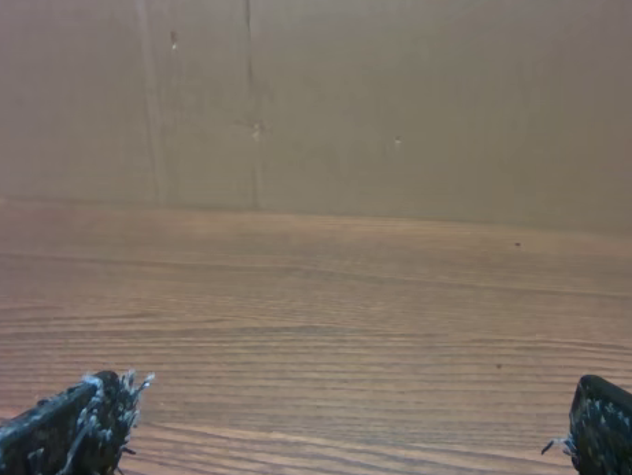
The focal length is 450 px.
Guess how far the cardboard wall at pixel <361, 99> is from the lens. Answer in inches. Roughly is fine.
Answer:
approximately 23 in
Give an estimate of the distance between the cardboard wall at pixel <361, 99> and the surface at <159, 70>. Answer in inches. Roughly is fine.
Answer:
approximately 11 in
From this vantage point, how far off is the surface at <159, 70>, in inches? Roughly is fine.
Answer:
approximately 24 in
Is the surface at <266, 402> further away from the camera than the surface at <189, 192>? Write 1 for yes and 0 for no.
Answer:
0
Let me check the distance from the surface at <188, 378> to the surface at <189, 192>. Answer in inches. Roughly is fine.
Answer:
approximately 14 in
Which one is deeper in the image, the surface at <188, 378> or the surface at <289, 320>?
Answer:
the surface at <289, 320>
What depth would a depth sensor at the camera report for the surface at <409, 348>, in inches? Roughly is fine.
Answer:
approximately 15 in
What's the distance to the surface at <473, 315> from the camera position, in inches? Roughly is fine.
Answer:
approximately 17 in
